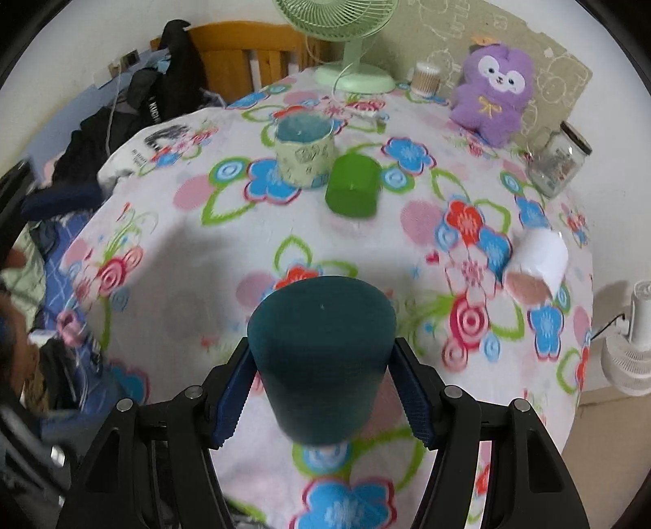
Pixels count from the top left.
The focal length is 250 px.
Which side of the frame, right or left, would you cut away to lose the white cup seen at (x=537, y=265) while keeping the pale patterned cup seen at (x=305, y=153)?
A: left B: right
B
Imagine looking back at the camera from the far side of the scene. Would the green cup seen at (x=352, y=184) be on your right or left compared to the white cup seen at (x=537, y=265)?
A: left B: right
B
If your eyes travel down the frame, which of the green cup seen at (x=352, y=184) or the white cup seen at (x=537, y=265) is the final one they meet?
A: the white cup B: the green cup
A
